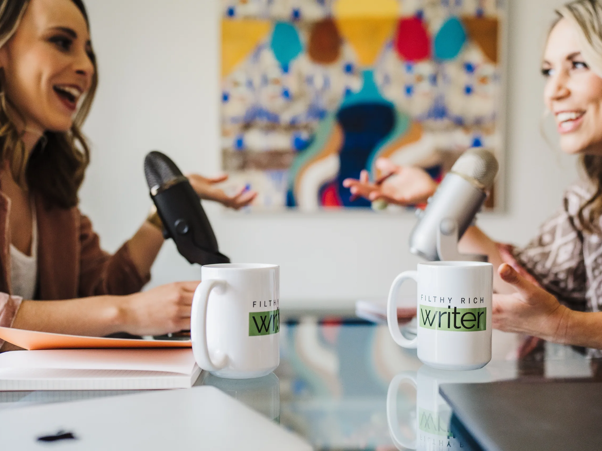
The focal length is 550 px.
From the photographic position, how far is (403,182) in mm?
1430

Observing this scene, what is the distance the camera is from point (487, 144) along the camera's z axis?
260 cm

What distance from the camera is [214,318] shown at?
25.5 inches

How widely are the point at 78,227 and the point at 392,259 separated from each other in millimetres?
1597

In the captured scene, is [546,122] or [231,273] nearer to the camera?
[231,273]

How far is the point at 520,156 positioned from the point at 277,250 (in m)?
1.25

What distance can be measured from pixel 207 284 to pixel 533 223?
2.36 m

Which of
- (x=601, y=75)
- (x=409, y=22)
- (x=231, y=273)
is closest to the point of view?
(x=231, y=273)

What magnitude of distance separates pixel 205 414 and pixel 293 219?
2143 mm

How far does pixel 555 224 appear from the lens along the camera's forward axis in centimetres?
145

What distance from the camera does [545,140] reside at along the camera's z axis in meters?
2.55

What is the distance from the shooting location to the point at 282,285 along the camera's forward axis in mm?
2616

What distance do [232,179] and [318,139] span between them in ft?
1.48

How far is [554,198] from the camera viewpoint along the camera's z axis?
2639mm

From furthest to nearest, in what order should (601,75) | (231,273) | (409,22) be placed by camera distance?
1. (409,22)
2. (601,75)
3. (231,273)

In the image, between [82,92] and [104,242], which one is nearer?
[82,92]

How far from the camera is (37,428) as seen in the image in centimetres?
48

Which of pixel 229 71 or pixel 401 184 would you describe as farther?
pixel 229 71

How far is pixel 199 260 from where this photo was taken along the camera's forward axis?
94 centimetres

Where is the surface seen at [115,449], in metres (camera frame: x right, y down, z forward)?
(-0.15, 0.18, 0.43)

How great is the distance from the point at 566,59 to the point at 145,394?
1.30 meters

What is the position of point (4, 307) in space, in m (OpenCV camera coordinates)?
(-0.45, 0.12, 0.84)

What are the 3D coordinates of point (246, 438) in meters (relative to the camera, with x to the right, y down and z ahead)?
(-0.04, 0.18, 0.45)
